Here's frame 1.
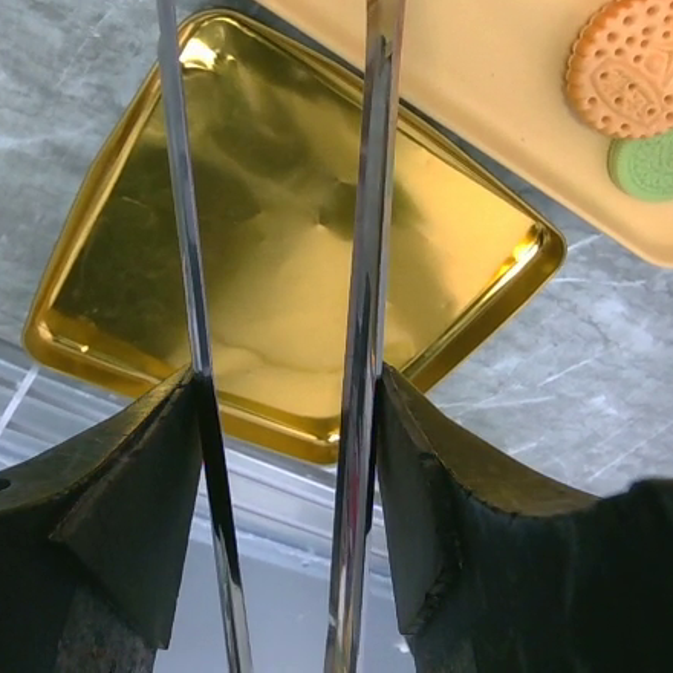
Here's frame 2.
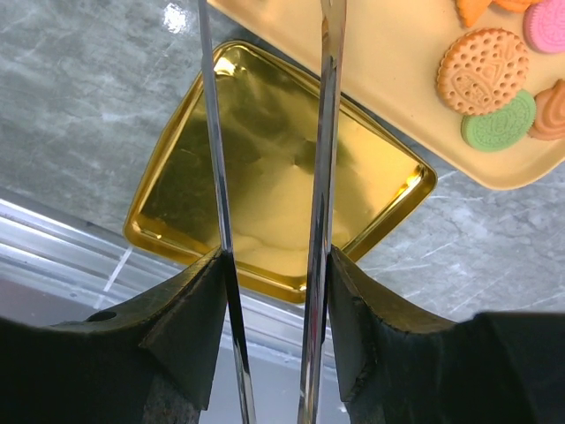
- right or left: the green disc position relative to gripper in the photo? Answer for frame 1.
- Right
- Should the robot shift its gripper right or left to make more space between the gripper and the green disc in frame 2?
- Left
